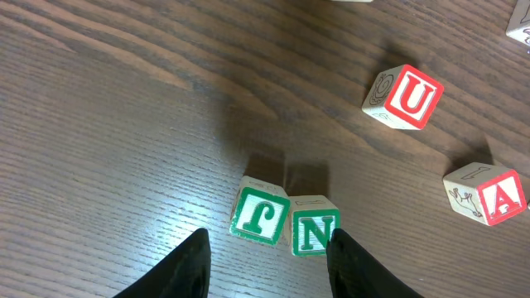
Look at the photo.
measured fingertip distance to the block at pixel 402,99 ... 4.8 in.
the cube at pixel 260,210 L-R distance from jaws ... 0.1 in to the left.
the cube at pixel 260,210 depth along approach from the fingertips ... 2.2 in.
